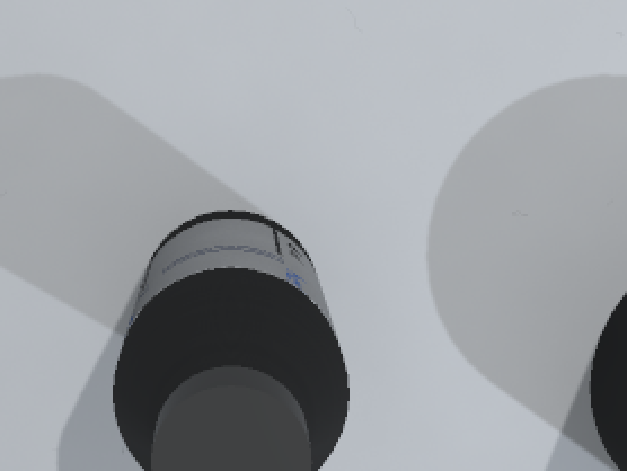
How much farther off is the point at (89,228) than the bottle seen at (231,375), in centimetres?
12.3 centimeters, approximately.
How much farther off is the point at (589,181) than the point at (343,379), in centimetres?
9.5 centimeters, approximately.
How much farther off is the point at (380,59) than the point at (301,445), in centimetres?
12.4 centimeters, approximately.
